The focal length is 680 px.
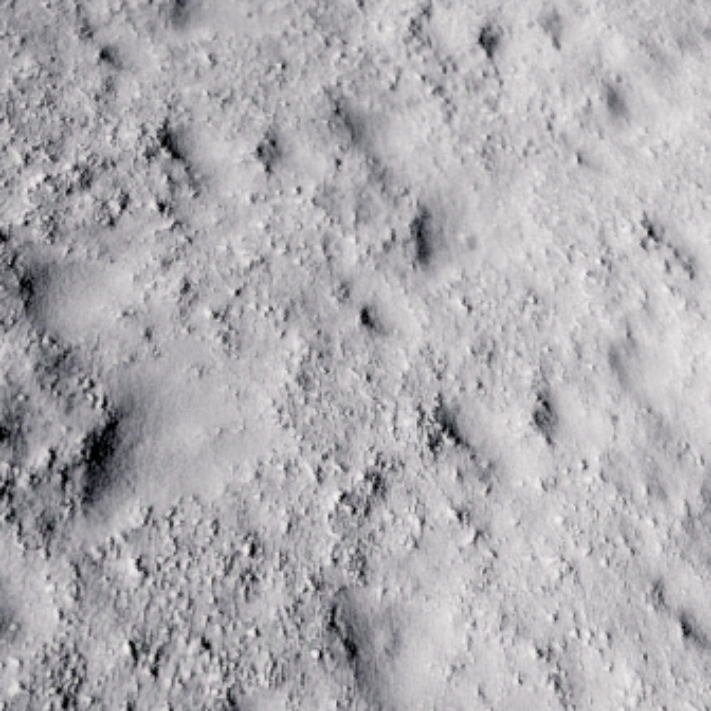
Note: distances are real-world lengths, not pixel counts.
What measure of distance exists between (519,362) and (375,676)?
342 cm

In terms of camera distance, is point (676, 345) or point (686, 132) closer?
point (676, 345)

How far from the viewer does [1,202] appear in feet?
20.8

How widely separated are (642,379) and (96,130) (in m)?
6.30

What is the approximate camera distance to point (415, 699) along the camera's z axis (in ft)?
16.9

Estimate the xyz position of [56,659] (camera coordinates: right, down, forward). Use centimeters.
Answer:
(-207, 212, 466)

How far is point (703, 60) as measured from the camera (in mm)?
10533

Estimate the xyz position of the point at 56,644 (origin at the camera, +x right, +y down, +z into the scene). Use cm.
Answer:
(-209, 203, 470)

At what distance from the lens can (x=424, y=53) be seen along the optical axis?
30.2 feet

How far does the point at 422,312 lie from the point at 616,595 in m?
3.28

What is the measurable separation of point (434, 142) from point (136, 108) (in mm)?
3453

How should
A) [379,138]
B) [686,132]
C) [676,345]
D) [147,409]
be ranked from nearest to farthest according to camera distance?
[147,409] → [676,345] → [379,138] → [686,132]

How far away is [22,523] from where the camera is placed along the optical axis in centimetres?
503

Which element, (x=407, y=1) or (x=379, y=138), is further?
(x=407, y=1)

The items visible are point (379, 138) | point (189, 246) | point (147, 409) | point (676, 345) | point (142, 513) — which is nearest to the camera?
point (142, 513)

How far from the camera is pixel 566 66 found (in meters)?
9.84

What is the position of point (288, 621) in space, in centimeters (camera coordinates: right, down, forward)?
(-51, 208, 520)

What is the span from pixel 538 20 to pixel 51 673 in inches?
407

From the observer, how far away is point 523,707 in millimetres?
5284

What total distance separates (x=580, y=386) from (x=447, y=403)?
1554 millimetres

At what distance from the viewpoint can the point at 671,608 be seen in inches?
236

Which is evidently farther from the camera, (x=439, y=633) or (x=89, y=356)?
(x=89, y=356)

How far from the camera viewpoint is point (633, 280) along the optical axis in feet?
26.3
